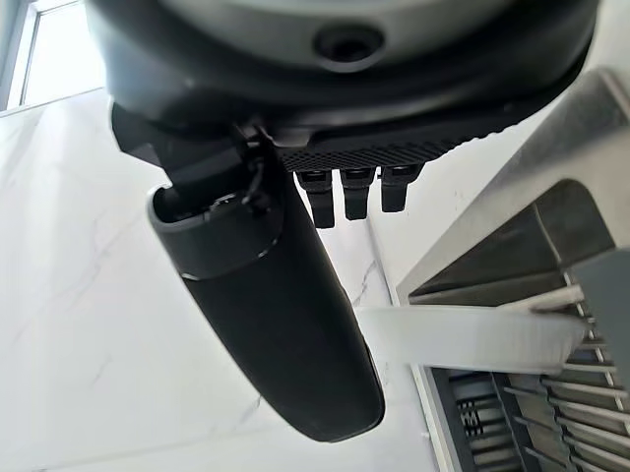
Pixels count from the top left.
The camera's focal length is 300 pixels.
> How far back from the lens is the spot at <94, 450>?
505 mm
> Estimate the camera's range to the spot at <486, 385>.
325 mm
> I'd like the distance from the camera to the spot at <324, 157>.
79 mm
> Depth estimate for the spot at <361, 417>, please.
81 mm
